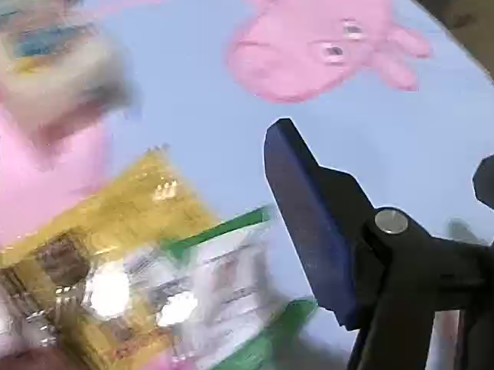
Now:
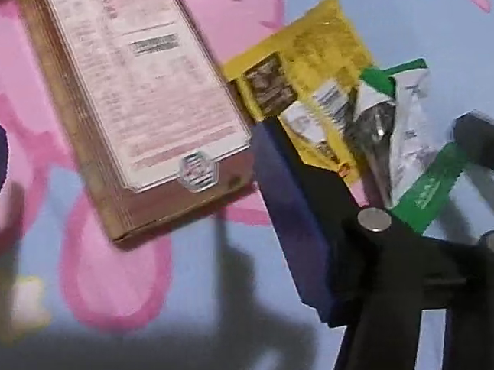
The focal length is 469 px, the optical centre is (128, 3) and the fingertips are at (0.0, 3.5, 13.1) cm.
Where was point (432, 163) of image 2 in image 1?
[274, 317]
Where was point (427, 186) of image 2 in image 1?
[249, 353]
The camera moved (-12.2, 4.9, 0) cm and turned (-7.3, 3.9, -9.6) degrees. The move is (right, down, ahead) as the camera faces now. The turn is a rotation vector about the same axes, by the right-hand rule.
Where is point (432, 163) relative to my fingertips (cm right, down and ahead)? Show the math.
Match in image 1: (274, 317)
Lens distortion: too large to triangulate
Depth by eye: about 18.4 cm
Right of the camera: about 14.8 cm
Down from the camera: about 7.8 cm
Offset = (right, down, depth) - fingertips = (14.8, 7.8, 18.4) - (0.0, 3.5, 13.1) = (14.8, 4.3, 5.3) cm
If I closed now, would that point be between the fingertips? no
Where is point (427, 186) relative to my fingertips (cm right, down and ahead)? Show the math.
Match in image 1: (249, 353)
Lens distortion: too large to triangulate
Depth by eye: about 17.2 cm
Right of the camera: about 13.8 cm
Down from the camera: about 8.4 cm
Offset = (right, down, depth) - fingertips = (13.8, 8.4, 17.2) - (0.0, 3.5, 13.1) = (13.8, 4.9, 4.1) cm
If I closed now, would that point be between the fingertips? no
